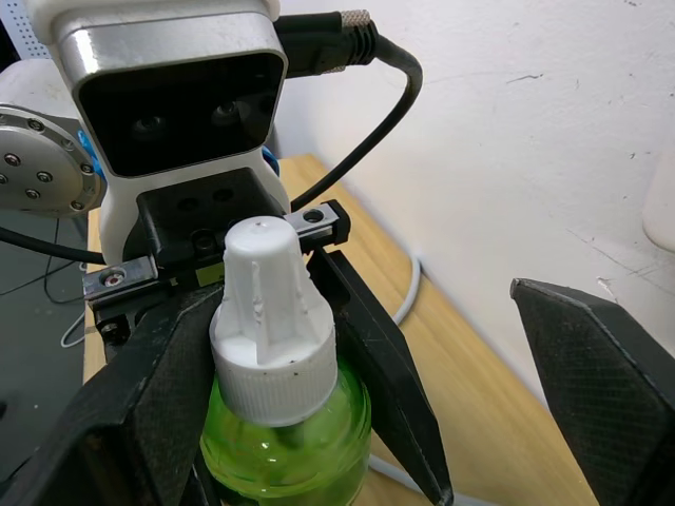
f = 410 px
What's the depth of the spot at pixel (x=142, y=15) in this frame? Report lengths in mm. 80
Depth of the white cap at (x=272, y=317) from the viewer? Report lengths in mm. 84
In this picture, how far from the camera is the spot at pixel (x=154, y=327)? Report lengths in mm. 73
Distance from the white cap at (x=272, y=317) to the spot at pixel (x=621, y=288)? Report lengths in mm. 237
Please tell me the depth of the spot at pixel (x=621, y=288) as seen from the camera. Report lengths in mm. 238
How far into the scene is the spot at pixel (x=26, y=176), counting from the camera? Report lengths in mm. 196
